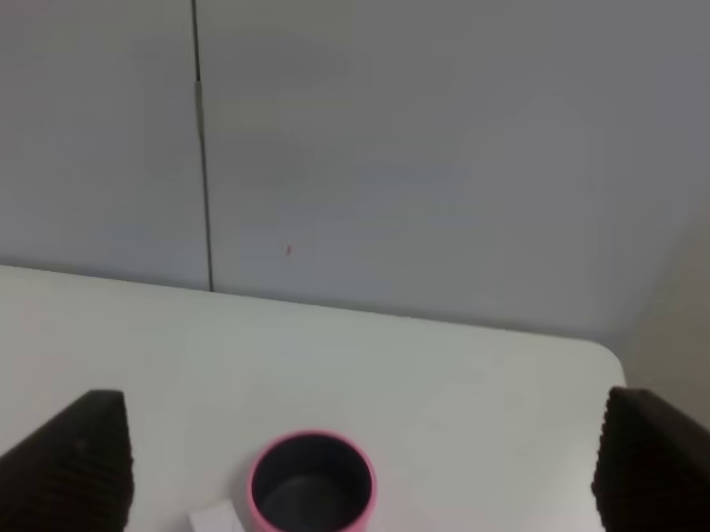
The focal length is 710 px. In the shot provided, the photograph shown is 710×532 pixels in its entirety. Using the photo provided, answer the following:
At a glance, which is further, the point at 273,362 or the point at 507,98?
the point at 273,362

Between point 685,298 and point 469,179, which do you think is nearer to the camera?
point 469,179

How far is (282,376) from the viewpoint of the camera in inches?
23.32

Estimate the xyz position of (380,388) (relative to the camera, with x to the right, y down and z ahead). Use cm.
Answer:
(2.1, 10.3, 60.0)

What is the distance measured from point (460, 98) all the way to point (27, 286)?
43.1cm

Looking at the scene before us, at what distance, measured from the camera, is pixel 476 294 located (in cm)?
65.7

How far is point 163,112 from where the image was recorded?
561 millimetres

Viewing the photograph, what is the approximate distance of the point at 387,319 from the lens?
26.00 inches

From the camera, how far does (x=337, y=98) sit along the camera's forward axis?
20.92 inches

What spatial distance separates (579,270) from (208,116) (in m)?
0.338

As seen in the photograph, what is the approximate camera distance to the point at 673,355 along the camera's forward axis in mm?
764

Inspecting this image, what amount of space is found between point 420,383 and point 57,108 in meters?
0.371

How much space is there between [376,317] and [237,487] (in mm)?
210

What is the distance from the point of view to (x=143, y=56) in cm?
52.7

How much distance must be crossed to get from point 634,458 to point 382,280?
55.5 centimetres

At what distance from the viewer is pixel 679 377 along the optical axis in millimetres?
786

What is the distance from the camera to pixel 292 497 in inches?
20.28

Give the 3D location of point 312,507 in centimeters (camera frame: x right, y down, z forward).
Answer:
(-3.0, 17.2, 51.0)

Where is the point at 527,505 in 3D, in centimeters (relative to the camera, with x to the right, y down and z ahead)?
(12.7, 17.7, 53.2)

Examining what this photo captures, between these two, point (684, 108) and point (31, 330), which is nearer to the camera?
point (684, 108)

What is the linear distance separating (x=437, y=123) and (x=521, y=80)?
0.068m
